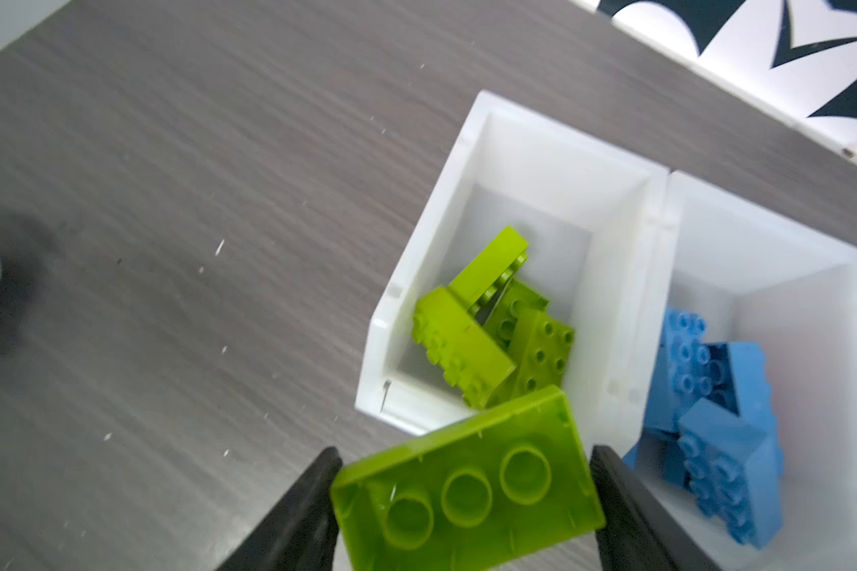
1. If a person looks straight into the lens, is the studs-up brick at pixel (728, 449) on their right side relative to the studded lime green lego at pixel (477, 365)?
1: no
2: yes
1: no
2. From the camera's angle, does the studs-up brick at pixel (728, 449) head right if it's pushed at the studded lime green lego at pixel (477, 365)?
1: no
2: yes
1: no
